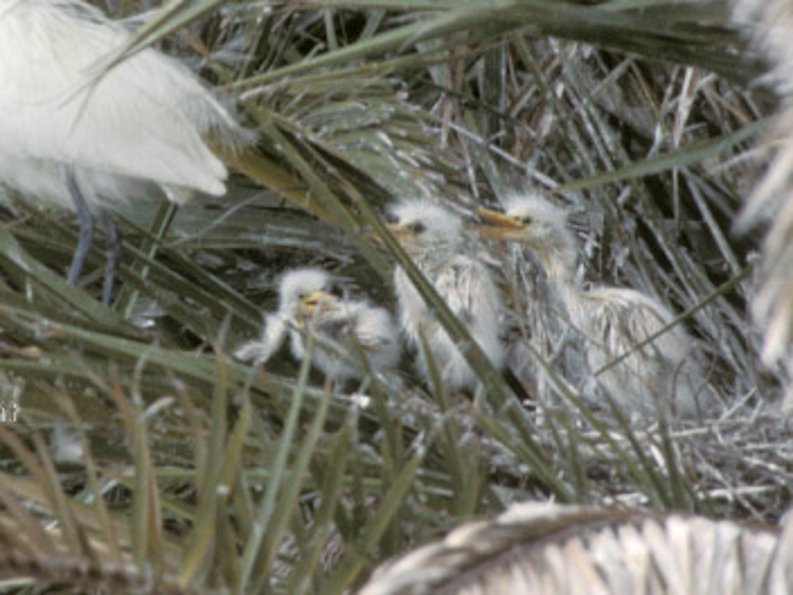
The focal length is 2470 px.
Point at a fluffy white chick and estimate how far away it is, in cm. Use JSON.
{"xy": [327, 327], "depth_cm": 202.6}
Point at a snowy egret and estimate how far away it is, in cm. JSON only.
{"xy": [43, 98], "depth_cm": 188.5}
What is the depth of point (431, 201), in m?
2.02
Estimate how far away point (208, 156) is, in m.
1.87
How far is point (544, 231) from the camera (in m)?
2.03
